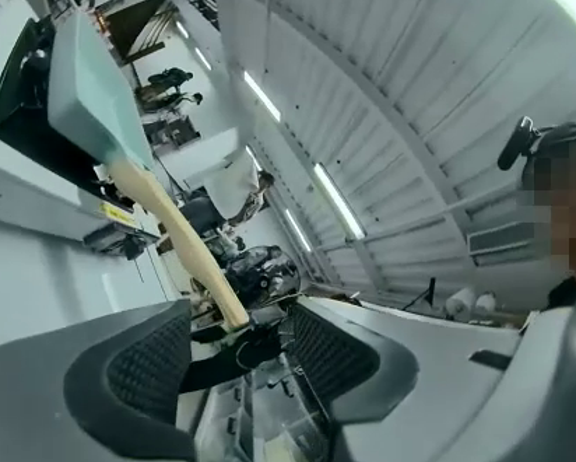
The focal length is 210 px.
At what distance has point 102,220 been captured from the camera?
187 millimetres

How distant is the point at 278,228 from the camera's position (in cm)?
491.2

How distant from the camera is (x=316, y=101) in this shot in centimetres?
265.8

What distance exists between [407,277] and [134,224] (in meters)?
3.519

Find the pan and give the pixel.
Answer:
[92,86]

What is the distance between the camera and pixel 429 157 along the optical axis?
5.749 ft

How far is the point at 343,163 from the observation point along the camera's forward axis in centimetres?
303.1

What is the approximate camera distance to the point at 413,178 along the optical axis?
211.3 cm

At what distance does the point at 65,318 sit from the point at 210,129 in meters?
4.584

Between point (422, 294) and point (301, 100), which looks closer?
point (422, 294)

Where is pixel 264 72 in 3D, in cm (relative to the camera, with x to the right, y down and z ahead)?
(-31.3, -284.5, 312.7)

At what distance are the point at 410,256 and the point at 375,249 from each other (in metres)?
0.740

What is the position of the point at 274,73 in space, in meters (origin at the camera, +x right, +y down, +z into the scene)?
(-0.126, -2.610, 2.927)

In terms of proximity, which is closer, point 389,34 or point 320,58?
point 389,34

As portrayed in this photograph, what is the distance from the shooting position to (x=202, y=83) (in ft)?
11.986

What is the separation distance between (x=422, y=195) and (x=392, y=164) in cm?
47.2

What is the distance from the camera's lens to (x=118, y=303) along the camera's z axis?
25.6cm

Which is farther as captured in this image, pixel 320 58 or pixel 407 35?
pixel 320 58

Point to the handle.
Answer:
(182, 242)
